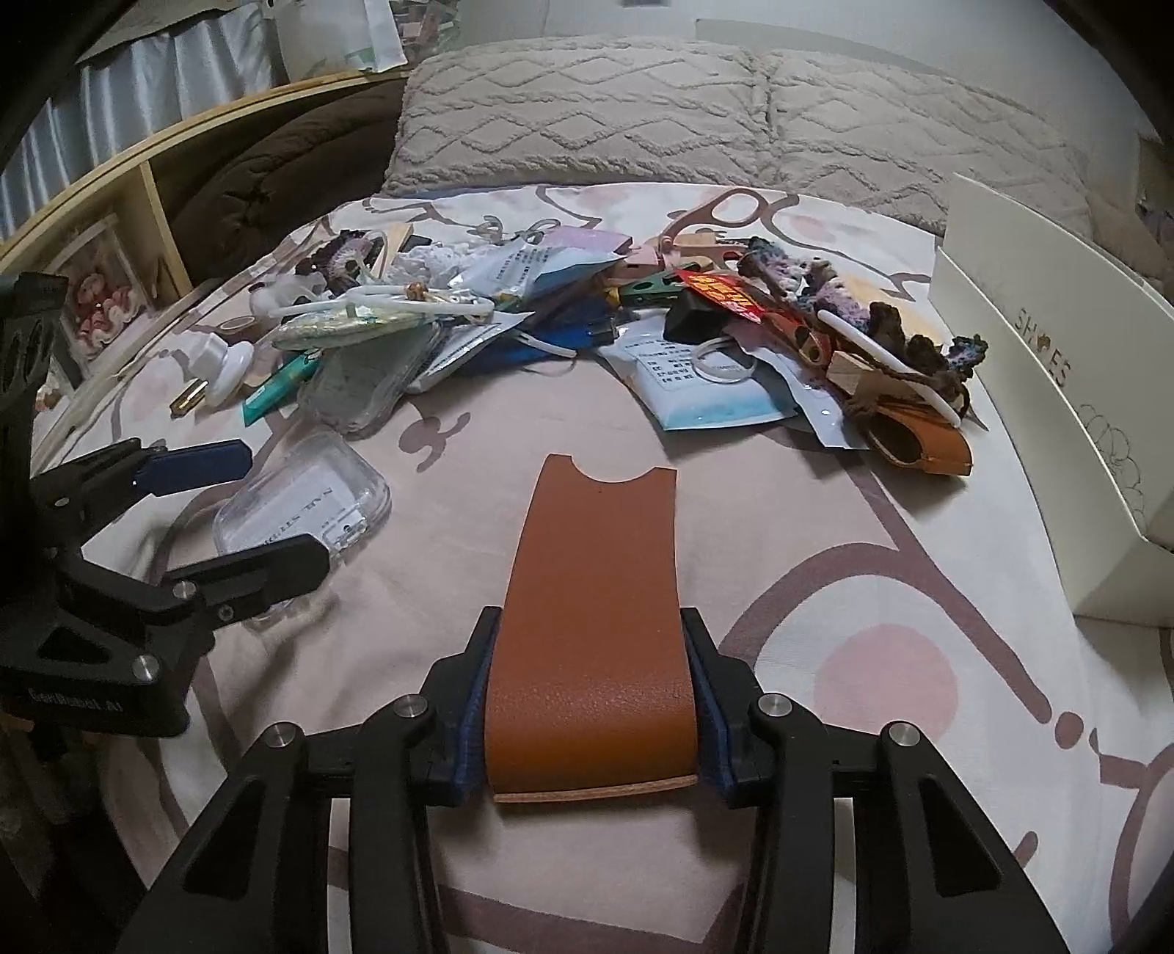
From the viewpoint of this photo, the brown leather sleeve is 4.4 inches away.
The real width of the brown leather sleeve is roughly 1.7 inches.
